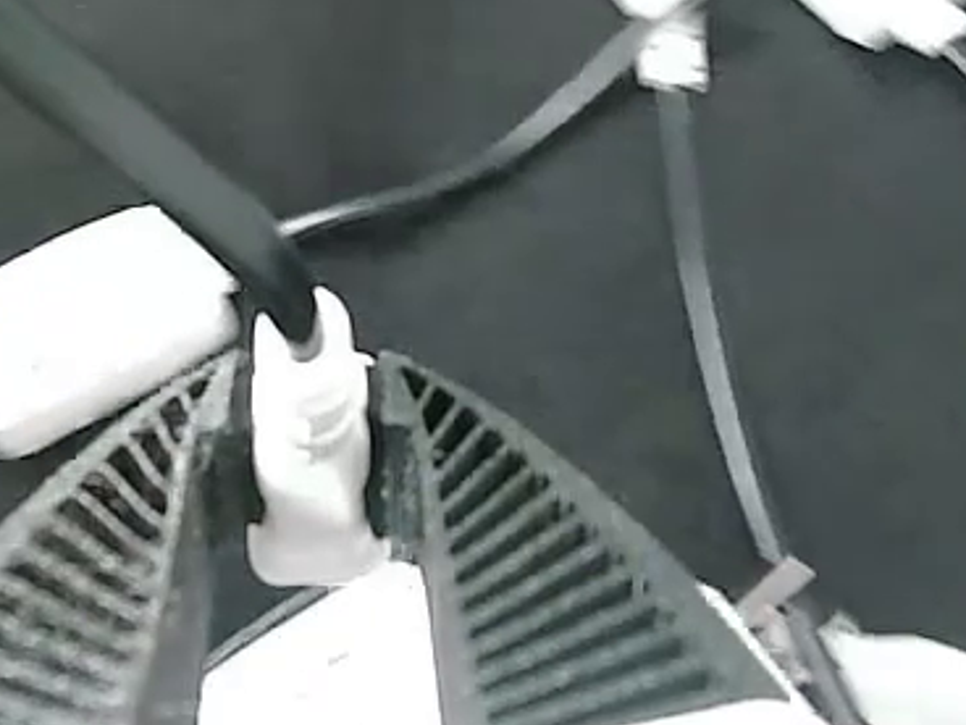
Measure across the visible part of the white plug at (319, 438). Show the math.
Real span ≈ 1.3 cm
Endpoints: (253, 438), (371, 438)
Span in the image = 371 - 253 = 118 px
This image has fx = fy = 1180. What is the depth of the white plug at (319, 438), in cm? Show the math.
Distance = focal length · real span / span in the image = 1180 · 1.3 / 118 = 13.0 cm
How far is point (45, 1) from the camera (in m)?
0.26
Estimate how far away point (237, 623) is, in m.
0.21
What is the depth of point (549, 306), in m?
0.24
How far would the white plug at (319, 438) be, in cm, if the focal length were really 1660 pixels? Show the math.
Distance = focal length · real span / span in the image = 1660 · 1.3 / 118 = 18.3 cm
